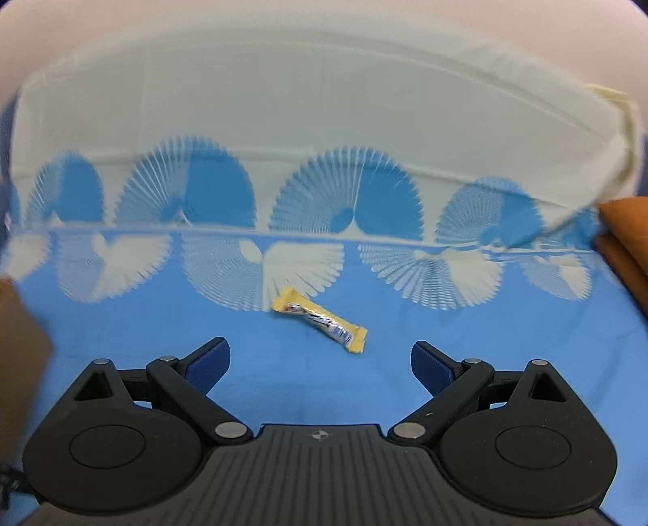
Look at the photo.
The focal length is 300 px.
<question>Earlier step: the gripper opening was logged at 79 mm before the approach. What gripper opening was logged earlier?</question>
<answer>The logged gripper opening was 79 mm.</answer>
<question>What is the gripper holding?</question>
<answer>Nothing; it is empty.</answer>
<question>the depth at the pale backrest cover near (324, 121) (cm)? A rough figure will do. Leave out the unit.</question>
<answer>47</answer>
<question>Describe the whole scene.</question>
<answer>A small yellow wrapped packet lies on a blue cloth with white and blue fan-like patterns, in front of a pale upright cover. The two black jaws of a gripper reach in from the bottom of the view. Brown items are partly visible at the left and right edges.</answer>
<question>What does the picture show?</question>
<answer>An open black gripper faces a small yellow packet lying on a blue and white patterned cloth.</answer>
